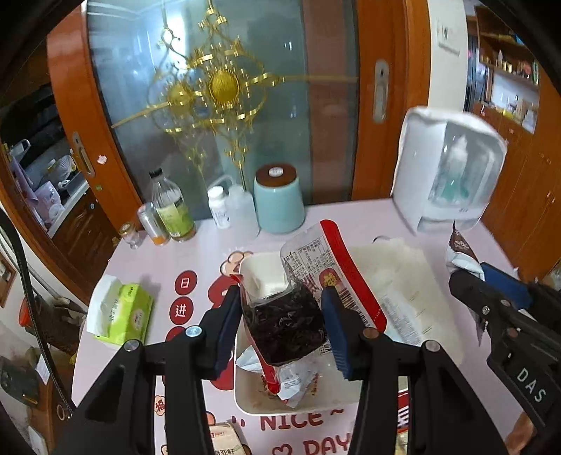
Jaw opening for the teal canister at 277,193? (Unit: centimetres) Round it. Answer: 10 centimetres
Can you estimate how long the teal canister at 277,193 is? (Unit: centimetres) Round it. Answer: 16 centimetres
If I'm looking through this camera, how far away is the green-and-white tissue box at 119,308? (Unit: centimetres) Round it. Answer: 31 centimetres
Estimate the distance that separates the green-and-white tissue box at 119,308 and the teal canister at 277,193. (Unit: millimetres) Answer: 389 millimetres
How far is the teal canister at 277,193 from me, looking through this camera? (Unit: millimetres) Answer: 427 millimetres
